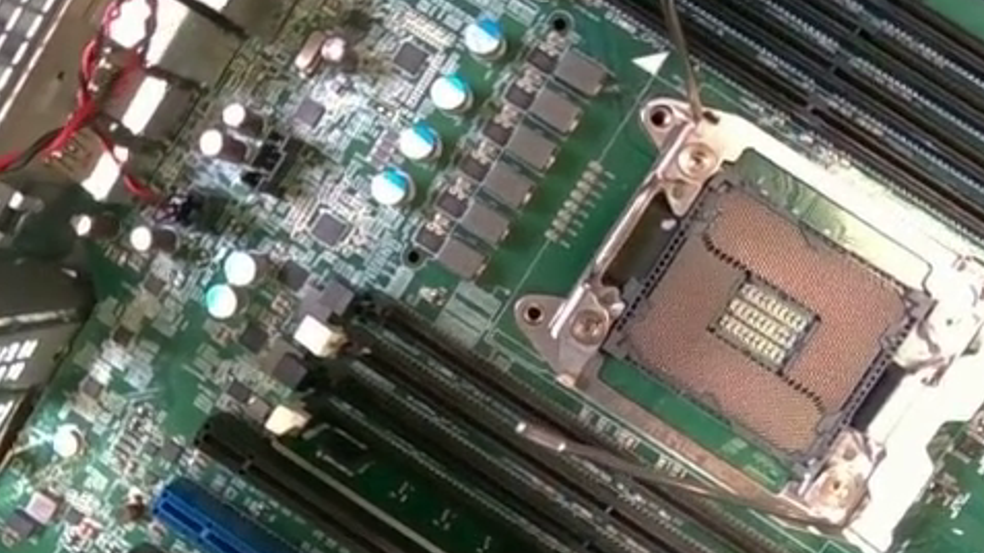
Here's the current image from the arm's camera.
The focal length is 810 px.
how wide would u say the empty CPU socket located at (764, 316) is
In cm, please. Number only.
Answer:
5.9
